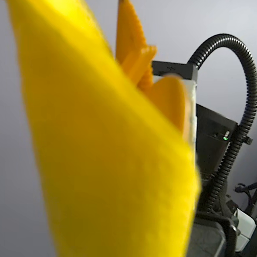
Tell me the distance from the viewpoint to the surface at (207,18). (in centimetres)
about 68.6 cm
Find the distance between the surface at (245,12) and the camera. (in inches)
about 27.3 in
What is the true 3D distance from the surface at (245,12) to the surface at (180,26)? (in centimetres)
about 15.2 cm
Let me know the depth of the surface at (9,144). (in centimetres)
about 67.5 cm
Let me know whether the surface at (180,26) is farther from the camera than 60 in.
nope
